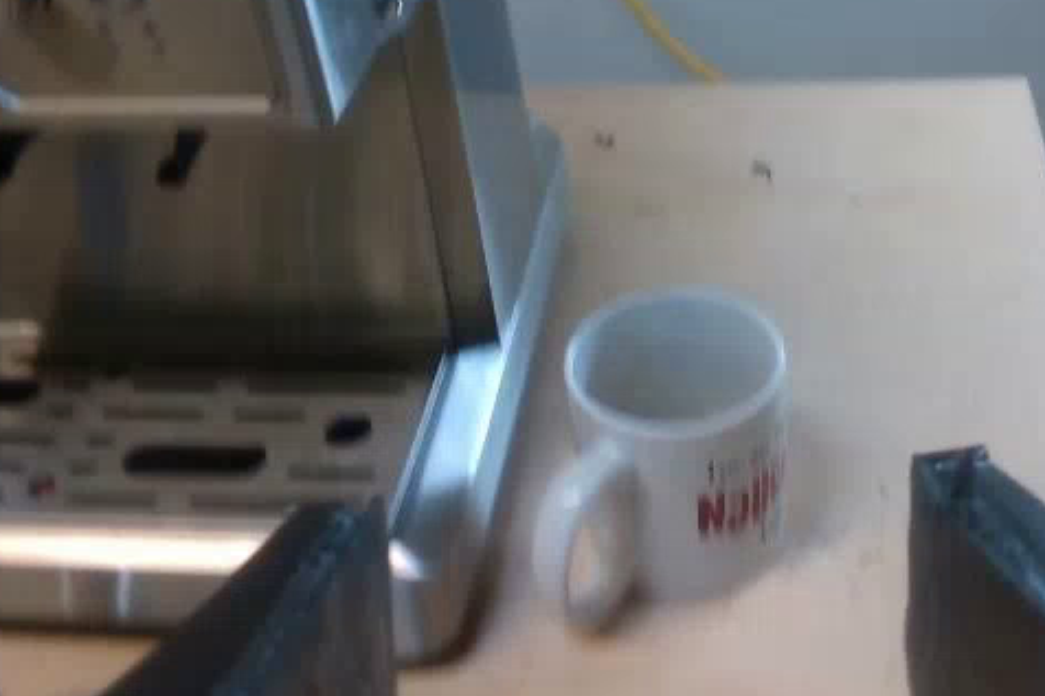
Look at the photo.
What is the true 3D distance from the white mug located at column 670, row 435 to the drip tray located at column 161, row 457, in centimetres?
About 20.6 centimetres.
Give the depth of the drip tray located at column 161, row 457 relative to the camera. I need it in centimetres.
About 52.5 centimetres.
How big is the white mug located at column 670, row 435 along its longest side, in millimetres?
About 118 millimetres.
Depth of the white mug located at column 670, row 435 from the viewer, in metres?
About 0.463 metres.
